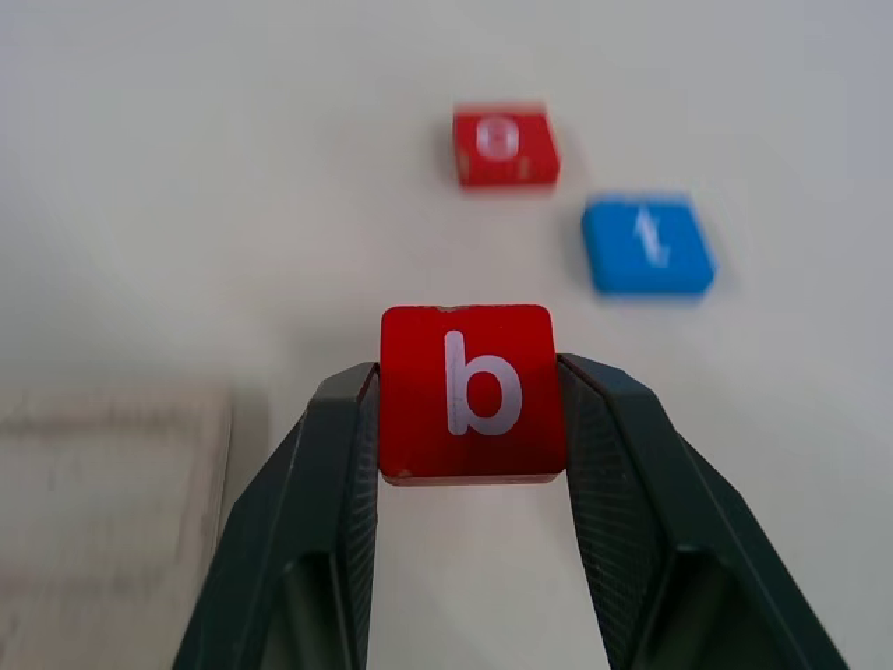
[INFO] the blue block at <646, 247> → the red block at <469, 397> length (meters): 0.090
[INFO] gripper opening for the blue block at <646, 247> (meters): 0.034
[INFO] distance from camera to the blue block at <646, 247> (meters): 0.160
